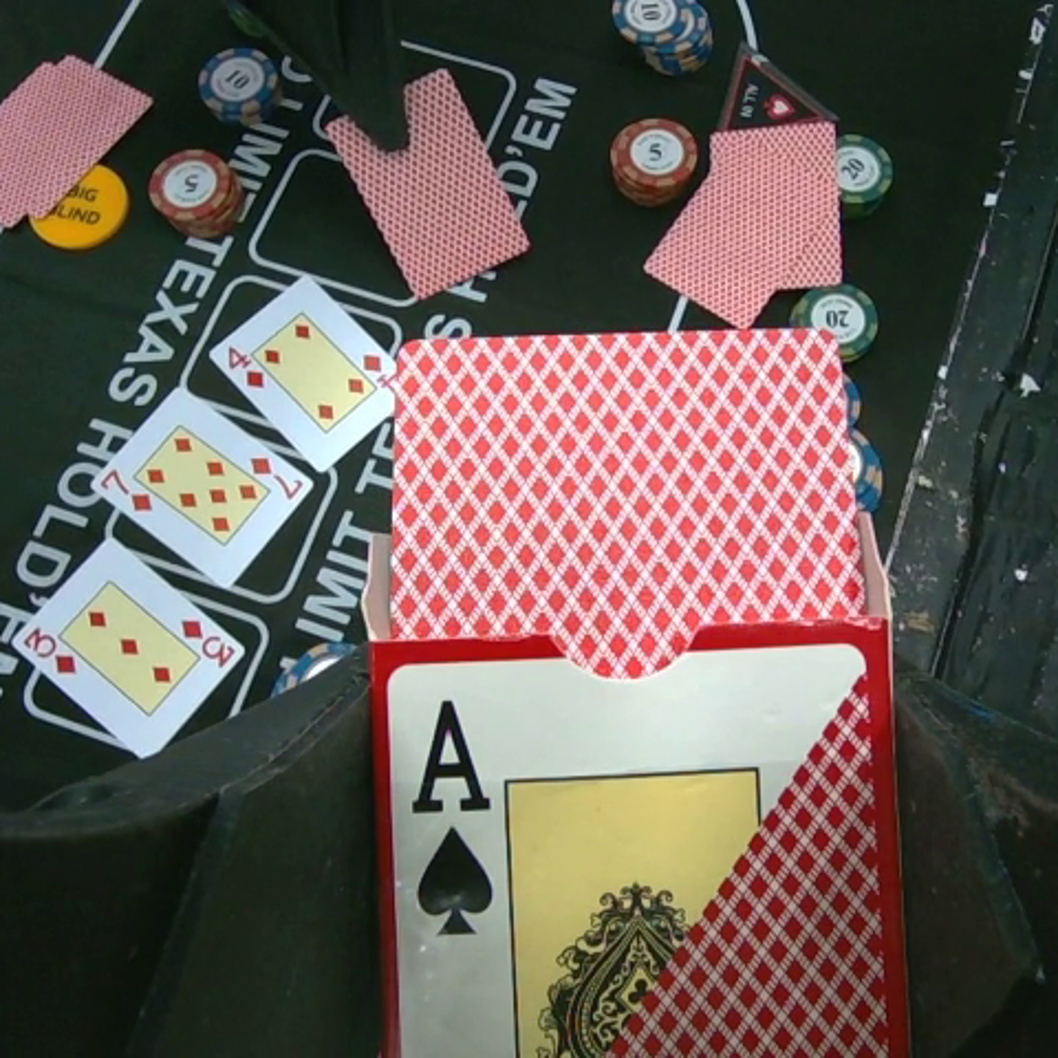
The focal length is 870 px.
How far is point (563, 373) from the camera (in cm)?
12.0
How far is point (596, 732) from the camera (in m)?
0.10
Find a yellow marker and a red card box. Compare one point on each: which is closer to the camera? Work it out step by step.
Yellow marker: pixel (93, 210), depth ≈ 43.6 cm
Red card box: pixel (787, 968), depth ≈ 4.5 cm
Compare the depths: 4.5 < 43.6
Closer: red card box
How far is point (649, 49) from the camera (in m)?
0.45
